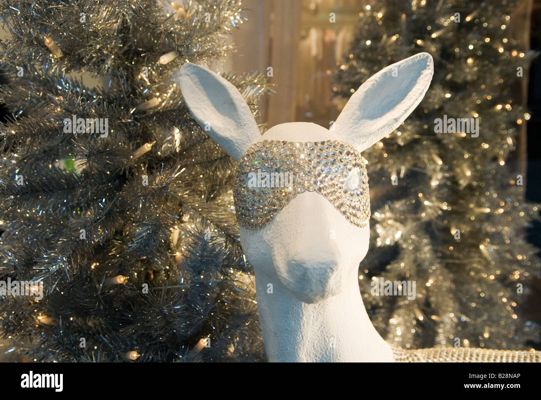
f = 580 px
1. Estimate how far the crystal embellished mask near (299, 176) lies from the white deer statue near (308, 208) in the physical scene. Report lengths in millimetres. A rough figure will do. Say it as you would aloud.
forty-two millimetres
